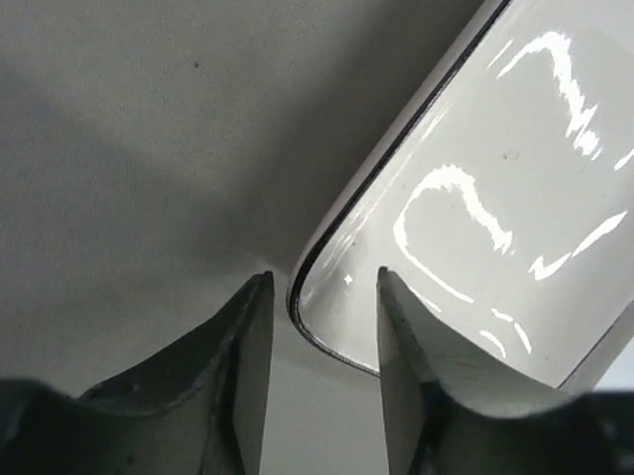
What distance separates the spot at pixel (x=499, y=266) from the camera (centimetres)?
20.8 centimetres.

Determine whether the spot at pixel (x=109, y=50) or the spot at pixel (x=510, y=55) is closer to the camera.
The spot at pixel (x=109, y=50).

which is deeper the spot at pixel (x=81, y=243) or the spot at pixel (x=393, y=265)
The spot at pixel (x=393, y=265).

